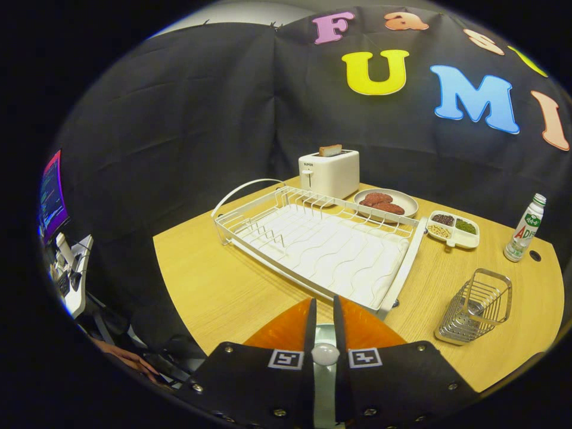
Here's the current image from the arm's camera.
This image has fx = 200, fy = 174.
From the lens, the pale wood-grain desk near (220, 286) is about 13.5 in away.
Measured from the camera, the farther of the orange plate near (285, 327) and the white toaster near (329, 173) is the white toaster.
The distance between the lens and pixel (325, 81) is 26.9 in.
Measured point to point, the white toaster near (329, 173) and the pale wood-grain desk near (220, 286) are 16.2 in apart.
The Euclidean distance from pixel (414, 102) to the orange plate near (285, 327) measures 32.1 in.
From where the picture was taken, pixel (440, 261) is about 11.1 in away.
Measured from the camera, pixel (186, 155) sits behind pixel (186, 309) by 19.1 in.
